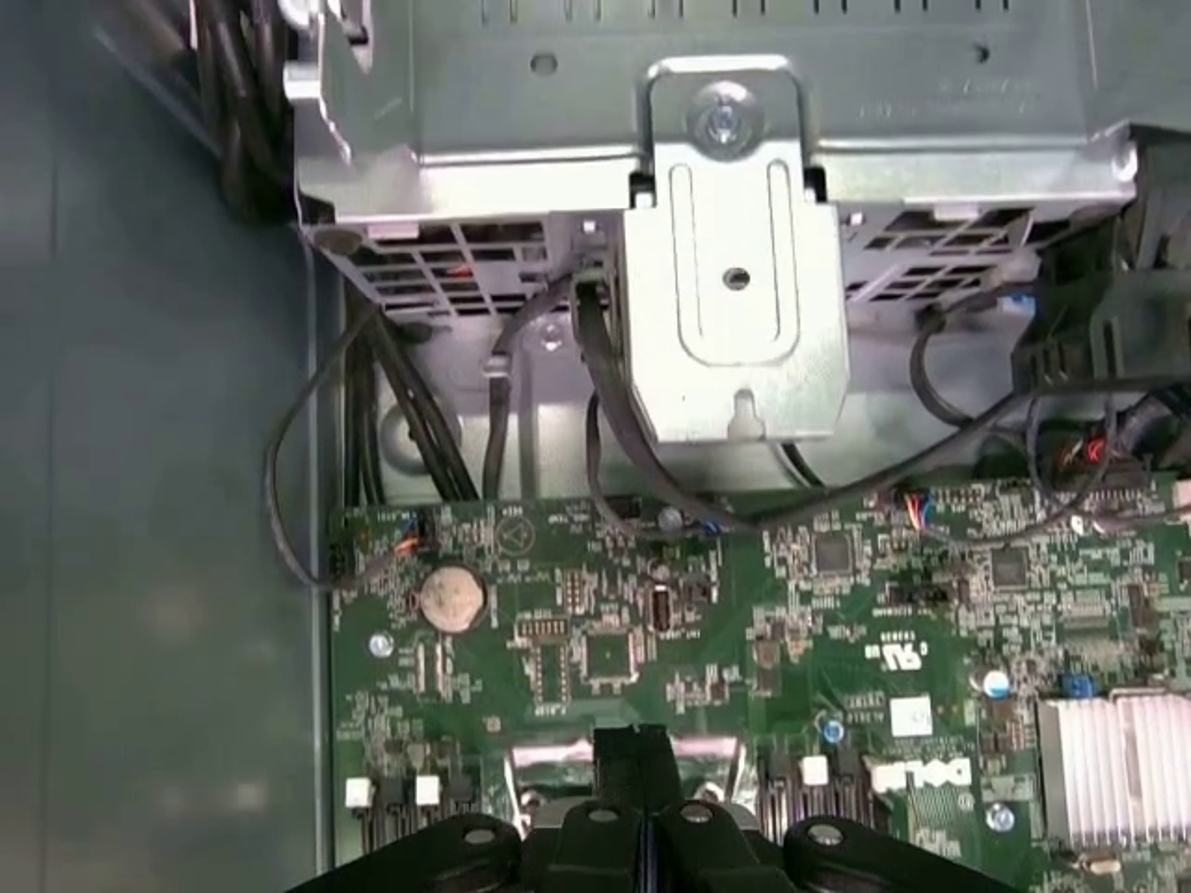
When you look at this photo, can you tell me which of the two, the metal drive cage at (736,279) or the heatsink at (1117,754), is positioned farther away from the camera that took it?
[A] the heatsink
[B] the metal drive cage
A
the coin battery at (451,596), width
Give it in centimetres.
2 centimetres
